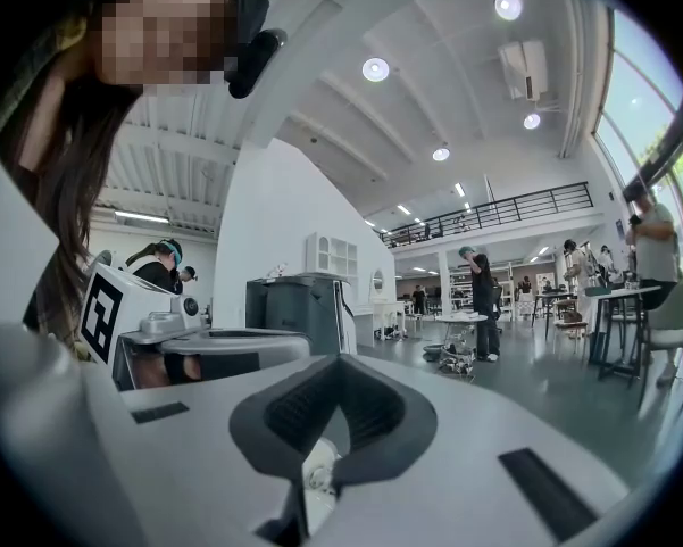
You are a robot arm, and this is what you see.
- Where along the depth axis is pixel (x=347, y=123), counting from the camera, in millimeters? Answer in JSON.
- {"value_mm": 3926}
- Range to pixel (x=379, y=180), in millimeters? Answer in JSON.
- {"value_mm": 5991}
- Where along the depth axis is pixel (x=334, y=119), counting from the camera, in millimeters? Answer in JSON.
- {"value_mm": 3810}
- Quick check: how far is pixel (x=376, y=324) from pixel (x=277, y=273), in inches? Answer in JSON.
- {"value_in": 96}
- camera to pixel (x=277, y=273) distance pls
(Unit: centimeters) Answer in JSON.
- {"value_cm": 127}
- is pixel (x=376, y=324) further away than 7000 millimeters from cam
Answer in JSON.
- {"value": false}
